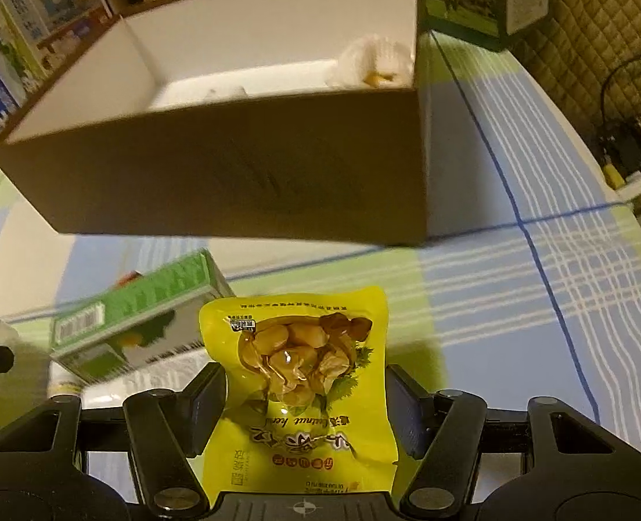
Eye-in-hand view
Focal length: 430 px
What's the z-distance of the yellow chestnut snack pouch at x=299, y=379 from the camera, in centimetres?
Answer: 14.1 cm.
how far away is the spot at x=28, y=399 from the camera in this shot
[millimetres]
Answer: 268 mm.
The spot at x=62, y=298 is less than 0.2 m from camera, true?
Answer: No.
